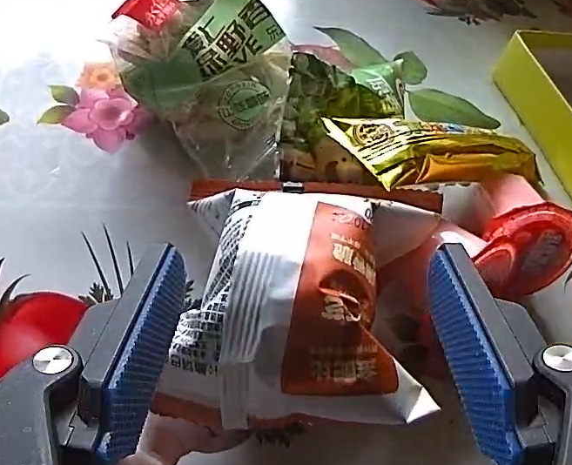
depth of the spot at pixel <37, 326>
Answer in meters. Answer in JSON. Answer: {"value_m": 0.166}
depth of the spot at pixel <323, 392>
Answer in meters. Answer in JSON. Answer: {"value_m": 0.124}
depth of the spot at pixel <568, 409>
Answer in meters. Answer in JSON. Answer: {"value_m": 0.070}
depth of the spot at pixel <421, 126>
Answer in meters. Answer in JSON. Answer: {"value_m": 0.189}
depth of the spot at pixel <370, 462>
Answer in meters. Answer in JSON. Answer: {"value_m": 0.165}
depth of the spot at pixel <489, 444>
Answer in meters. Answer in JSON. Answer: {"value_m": 0.081}
